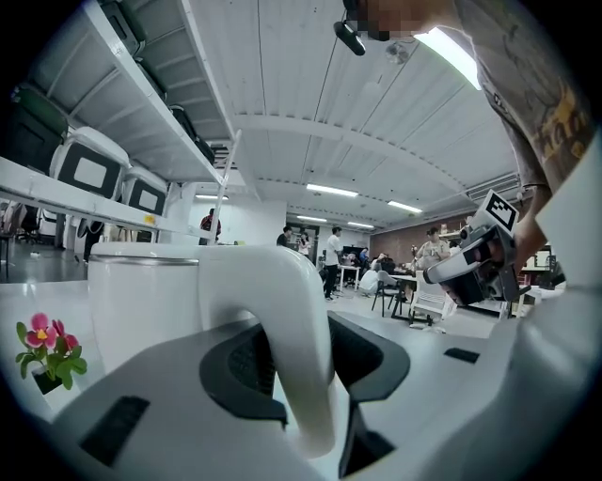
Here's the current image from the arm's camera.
further back: the point at [351, 262] or the point at [420, 159]: point at [351, 262]
closer to viewer the point at [408, 173] vs the point at [209, 179]: point at [209, 179]
the point at [269, 240] observed depth (metres): 4.62
lens-to-point at [354, 201] distance (metres): 4.23
